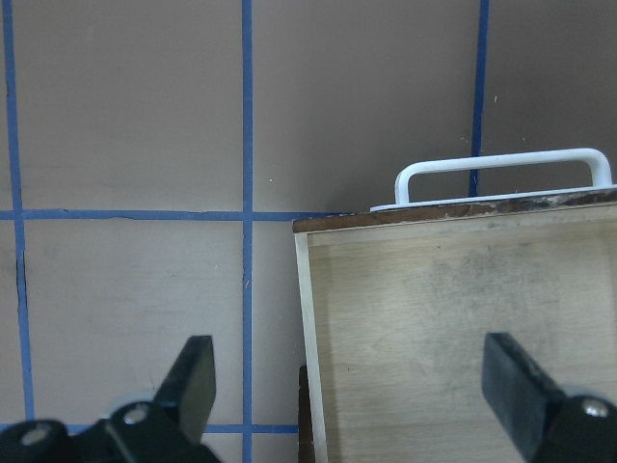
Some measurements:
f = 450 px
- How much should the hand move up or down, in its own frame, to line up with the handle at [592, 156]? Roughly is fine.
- up 6cm
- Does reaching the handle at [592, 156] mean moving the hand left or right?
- right
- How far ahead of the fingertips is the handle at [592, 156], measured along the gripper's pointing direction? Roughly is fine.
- about 20cm
